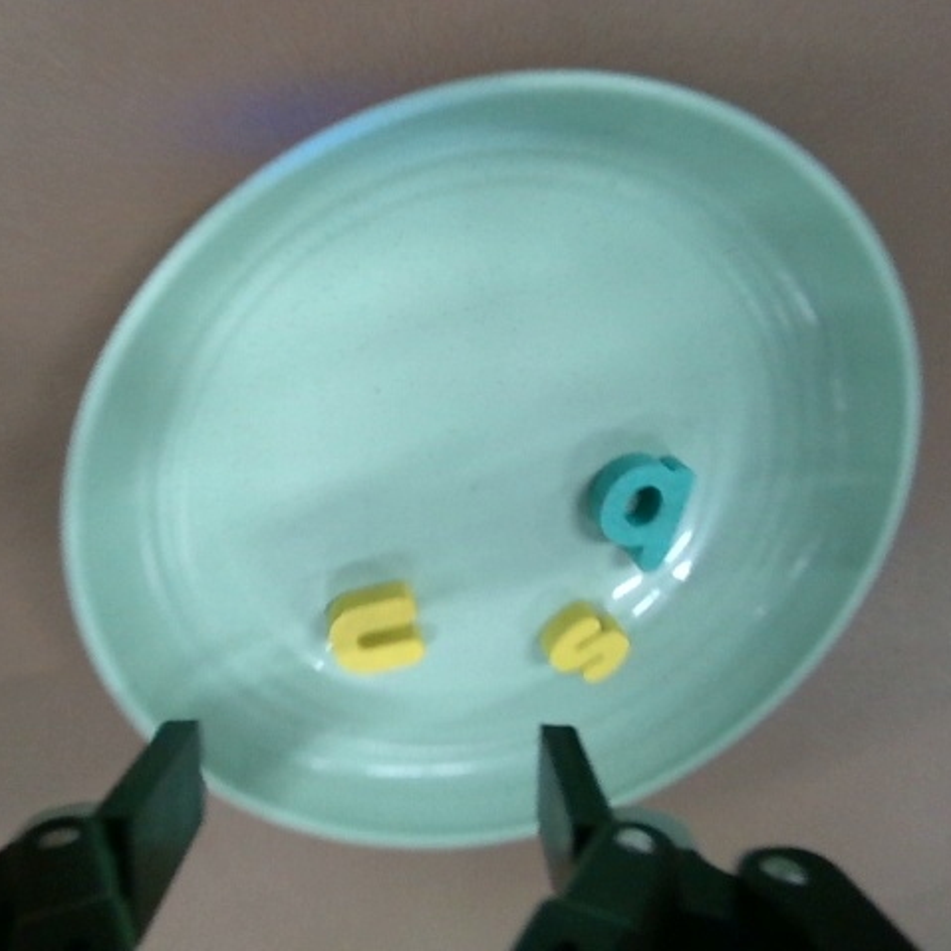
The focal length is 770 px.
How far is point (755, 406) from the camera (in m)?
0.20
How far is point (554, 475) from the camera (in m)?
0.20
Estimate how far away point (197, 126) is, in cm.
15.0
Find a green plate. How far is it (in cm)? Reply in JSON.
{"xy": [779, 257], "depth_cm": 17.0}
